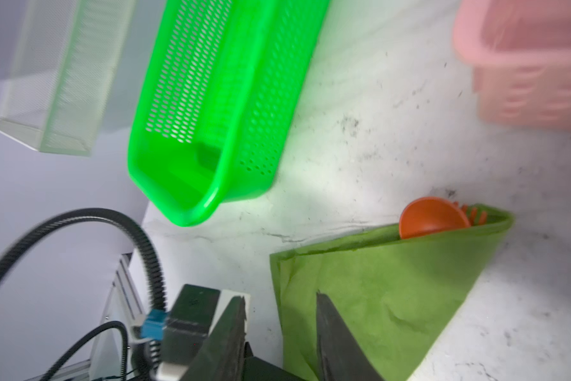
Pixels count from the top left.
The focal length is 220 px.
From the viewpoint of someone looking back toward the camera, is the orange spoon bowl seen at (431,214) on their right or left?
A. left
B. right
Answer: A
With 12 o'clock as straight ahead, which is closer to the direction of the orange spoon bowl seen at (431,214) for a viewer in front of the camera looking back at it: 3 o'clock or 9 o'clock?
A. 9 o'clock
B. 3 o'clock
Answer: A
